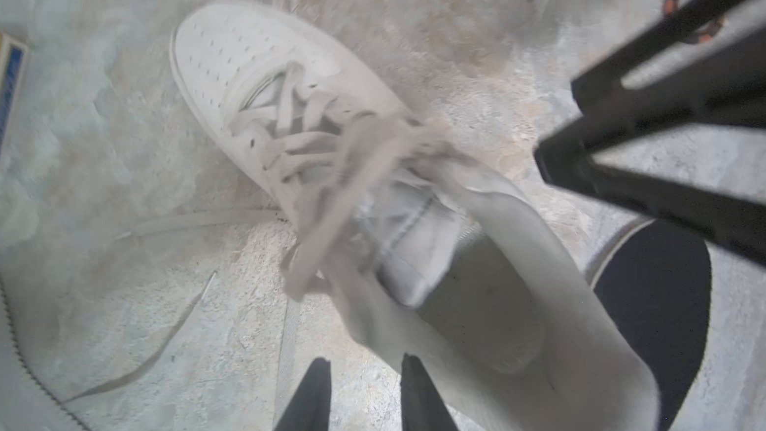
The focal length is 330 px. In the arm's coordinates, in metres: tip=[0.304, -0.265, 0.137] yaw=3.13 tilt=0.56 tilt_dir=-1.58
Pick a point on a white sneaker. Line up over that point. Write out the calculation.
White sneaker: at (318, 96)
Where the gripper would land: (369, 281)
Error right in the picture ~ -0.026 m
Error up in the picture ~ 0.100 m
Picture right, in the arm's axes = (cos(yaw), sin(yaw)) = (cos(3.13), sin(3.13)) = (-1.000, 0.012)
Picture up, in the arm's axes = (-sin(yaw), cos(yaw)) = (-0.012, -1.000)
Move = error right * picture right + error up * picture up = -0.026 * (-1.000, 0.012) + 0.100 * (-0.012, -1.000) = (0.025, -0.100) m
New position = tip + move = (0.304, -0.265) + (0.025, -0.100) = (0.329, -0.365) m
Length of the move = sqrt(0.025**2 + (-0.100)**2) = 0.103 m
Already lined up (within 0.02 m)? 0.103 >= 0.02, so no
